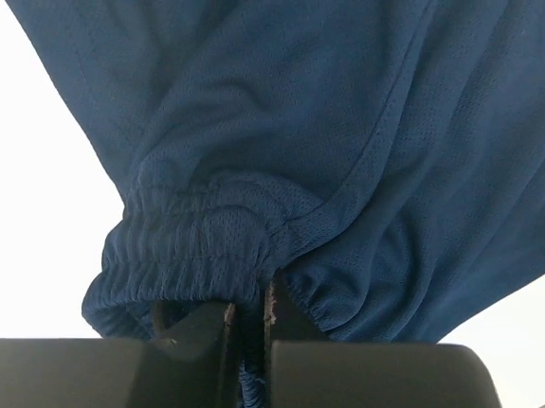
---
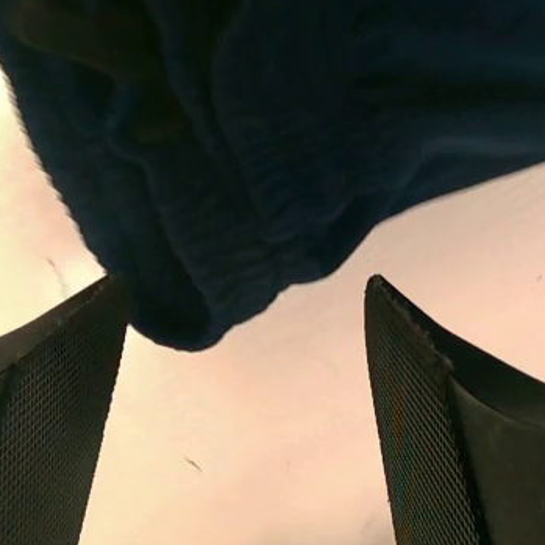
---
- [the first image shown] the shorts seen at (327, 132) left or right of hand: right
